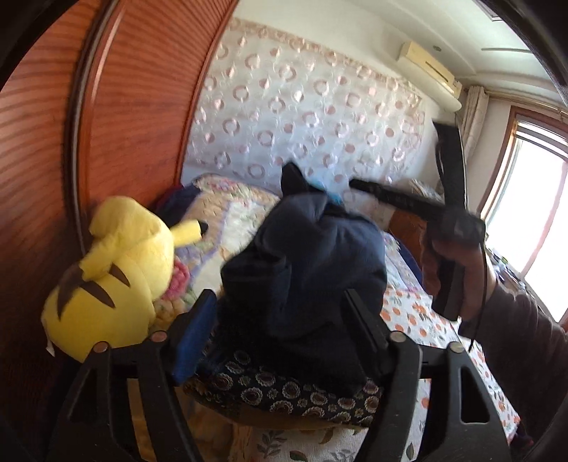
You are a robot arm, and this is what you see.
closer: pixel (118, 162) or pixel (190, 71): pixel (118, 162)
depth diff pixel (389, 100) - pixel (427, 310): 1208mm
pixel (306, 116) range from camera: 1707mm
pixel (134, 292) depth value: 330mm
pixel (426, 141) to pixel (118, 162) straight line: 2583mm
